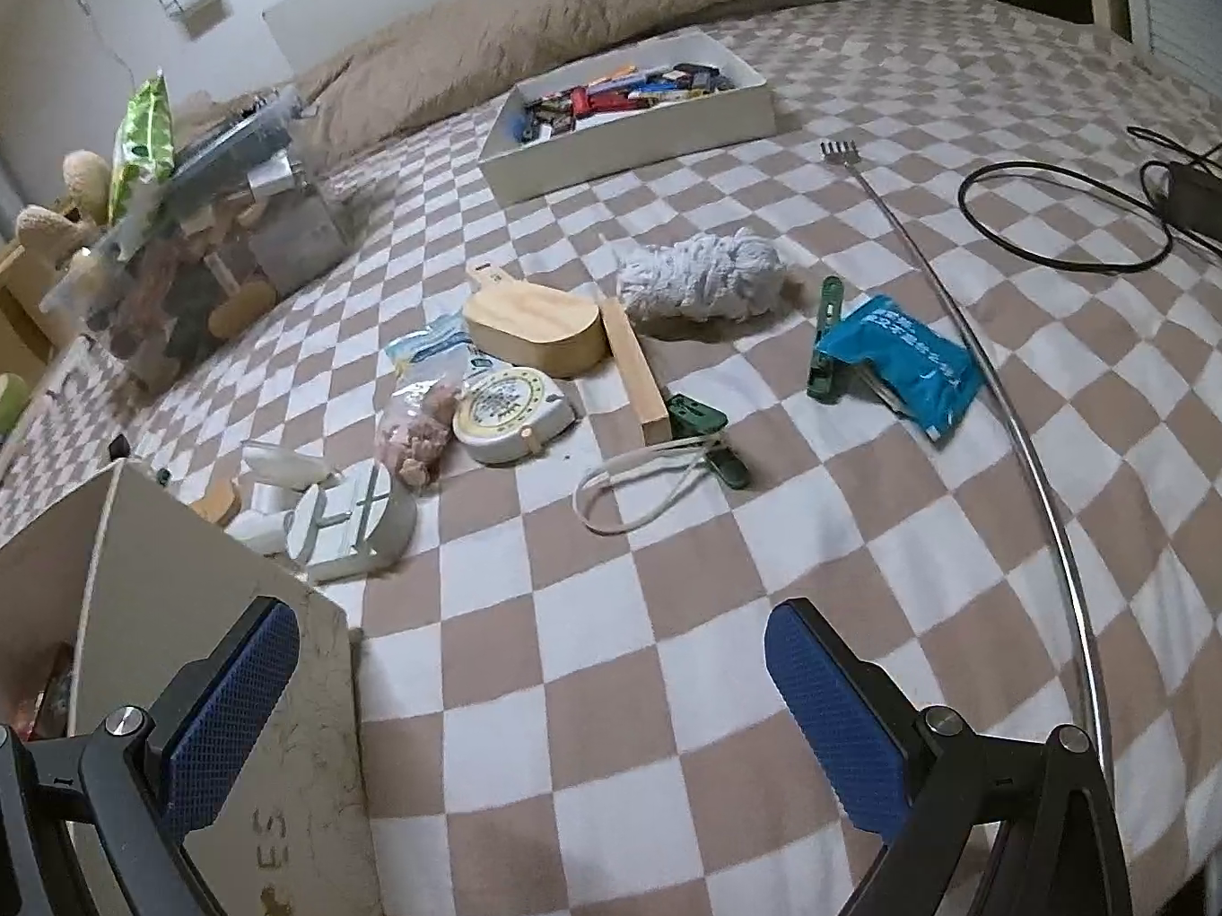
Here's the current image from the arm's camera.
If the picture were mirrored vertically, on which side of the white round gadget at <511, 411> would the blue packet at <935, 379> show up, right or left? right
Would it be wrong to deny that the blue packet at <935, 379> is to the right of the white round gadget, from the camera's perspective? yes
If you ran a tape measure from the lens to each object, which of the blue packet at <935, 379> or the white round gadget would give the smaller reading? the blue packet
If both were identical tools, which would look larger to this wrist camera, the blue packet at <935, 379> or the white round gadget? the blue packet
